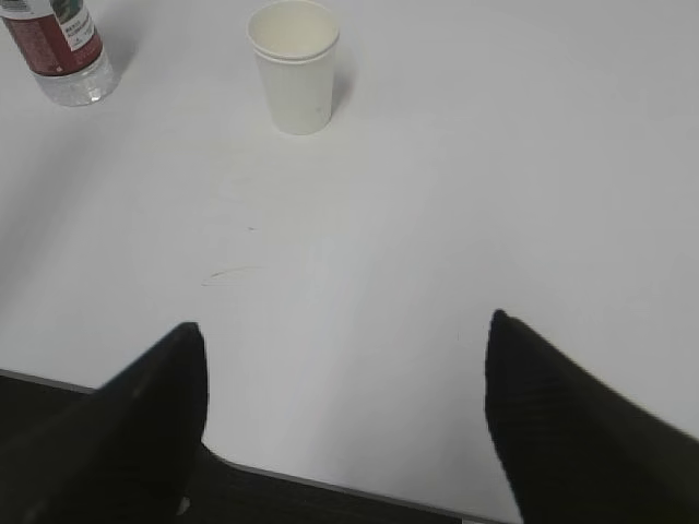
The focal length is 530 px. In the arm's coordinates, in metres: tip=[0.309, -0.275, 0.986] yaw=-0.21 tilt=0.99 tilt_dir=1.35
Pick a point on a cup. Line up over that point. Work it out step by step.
Cup: pixel (293, 66)
Where the gripper would land: (335, 500)
Offset right in the image ~ -0.032 m
Offset up in the image ~ 0.286 m
Image right, in the arm's axes = (cos(yaw), sin(yaw)) = (cos(-0.21), sin(-0.21)) = (0.978, -0.208)
Image up, in the arm's axes = (-sin(yaw), cos(yaw)) = (0.208, 0.978)
Move = offset right * image right + offset up * image up = -0.032 * (0.978, -0.208) + 0.286 * (0.208, 0.978) = (0.028, 0.286) m
Target = tip + move = (0.309, -0.275) + (0.028, 0.286) = (0.337, 0.011) m
Distance to move = sqrt(0.028**2 + 0.286**2) = 0.287 m
Lined up already (within 0.02 m)? 0.287 >= 0.02, so no
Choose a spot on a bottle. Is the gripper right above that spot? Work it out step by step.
Bottle: pixel (60, 49)
Where the gripper would land: (335, 500)
Offset right in the image ~ -0.224 m
Offset up in the image ~ 0.330 m
Image right, in the arm's axes = (cos(yaw), sin(yaw)) = (cos(-0.21), sin(-0.21)) = (0.978, -0.208)
Image up, in the arm's axes = (-sin(yaw), cos(yaw)) = (0.208, 0.978)
Move = offset right * image right + offset up * image up = -0.224 * (0.978, -0.208) + 0.330 * (0.208, 0.978) = (-0.150, 0.369) m
Target = tip + move = (0.309, -0.275) + (-0.150, 0.369) = (0.159, 0.094) m
Distance to move = sqrt((-0.150)**2 + 0.369**2) = 0.398 m
Lined up (within 0.02 m)? 0.398 >= 0.02, so no
